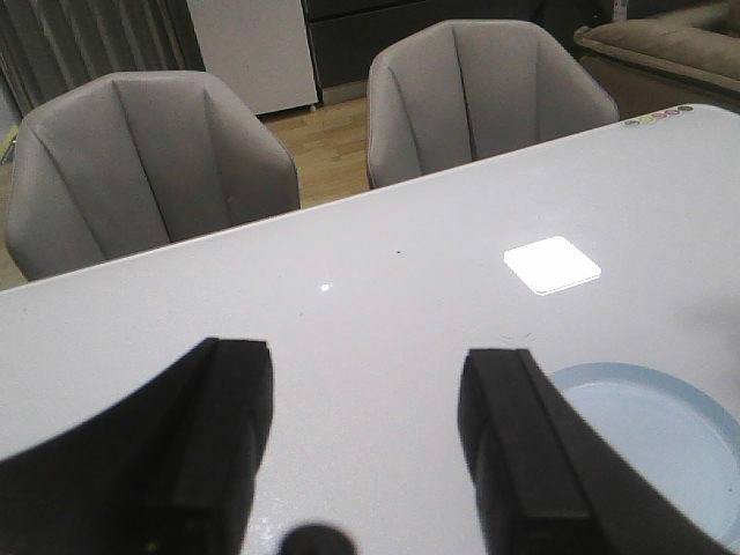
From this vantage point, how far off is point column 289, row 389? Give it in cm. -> Approx. 58.3 centimeters.
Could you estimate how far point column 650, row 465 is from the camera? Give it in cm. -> Approx. 46.5 centimeters.
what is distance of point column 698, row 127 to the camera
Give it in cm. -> Approx. 95.9 centimeters.
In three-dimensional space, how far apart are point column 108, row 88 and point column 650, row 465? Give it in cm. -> Approx. 101.4 centimeters.
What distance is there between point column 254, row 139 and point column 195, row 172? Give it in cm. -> Approx. 13.7 centimeters.
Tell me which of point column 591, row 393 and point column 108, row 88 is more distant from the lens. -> Point column 108, row 88.
